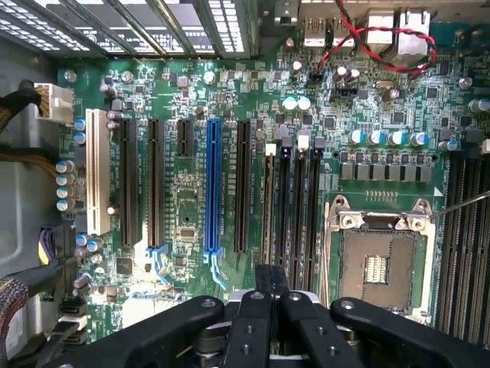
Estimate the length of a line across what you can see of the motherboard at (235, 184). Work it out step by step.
True size ≈ 26.8 cm
Endpoints: (59, 193), (448, 175)
Size in pixels = √((448 − 59)² + (193 − 175)²) = 389 px
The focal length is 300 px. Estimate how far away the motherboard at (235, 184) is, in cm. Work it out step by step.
Depth = focal length × true size ÷ size in pixels = 300 × 26.8 ÷ 389 = 20.7 cm
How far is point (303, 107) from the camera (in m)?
0.196
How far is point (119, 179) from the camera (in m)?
0.211
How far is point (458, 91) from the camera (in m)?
0.197
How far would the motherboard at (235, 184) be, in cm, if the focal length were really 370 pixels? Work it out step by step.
Depth = focal length × true size ÷ size in pixels = 370 × 26.8 ÷ 389 = 25.5 cm
